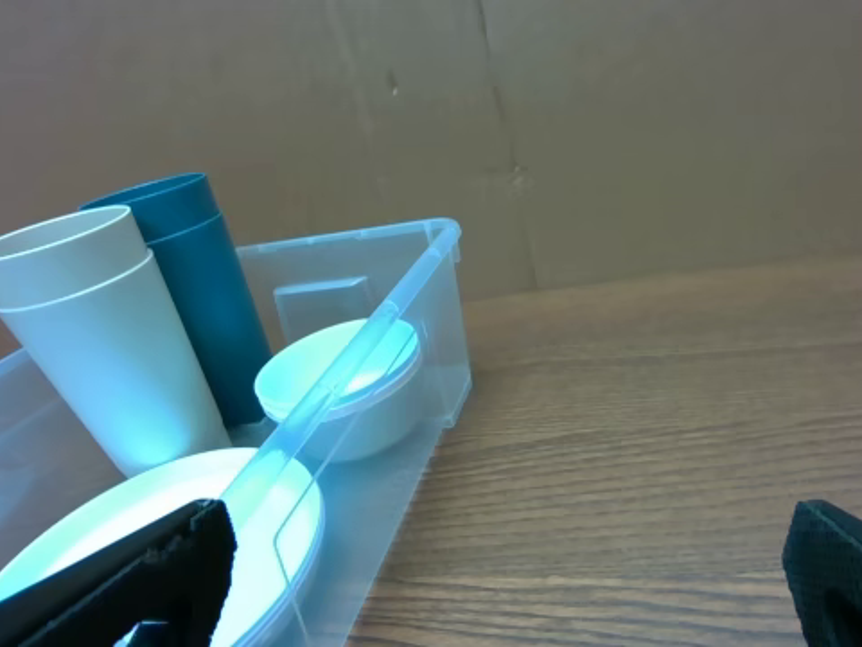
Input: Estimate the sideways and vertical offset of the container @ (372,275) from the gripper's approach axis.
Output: 0.110 m to the left and 0.096 m down
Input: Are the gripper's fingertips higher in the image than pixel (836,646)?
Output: yes
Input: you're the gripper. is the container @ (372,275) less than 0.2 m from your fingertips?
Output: no
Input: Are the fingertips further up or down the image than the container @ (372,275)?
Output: down
